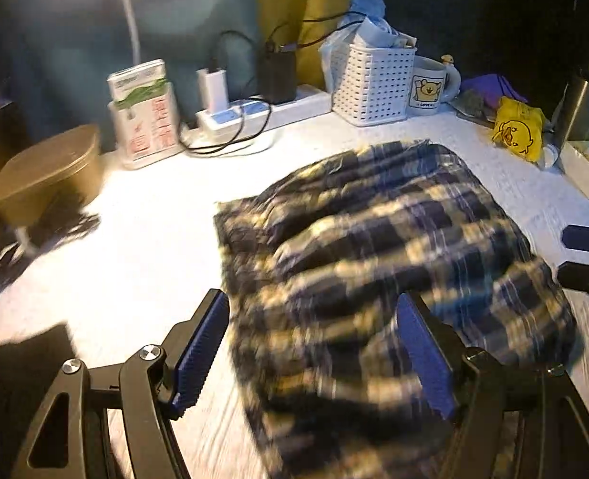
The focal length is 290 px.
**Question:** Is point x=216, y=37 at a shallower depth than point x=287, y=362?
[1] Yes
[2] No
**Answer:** 2

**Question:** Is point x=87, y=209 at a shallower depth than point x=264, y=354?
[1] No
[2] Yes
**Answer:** 1

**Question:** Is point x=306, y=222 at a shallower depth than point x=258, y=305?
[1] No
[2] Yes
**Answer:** 1

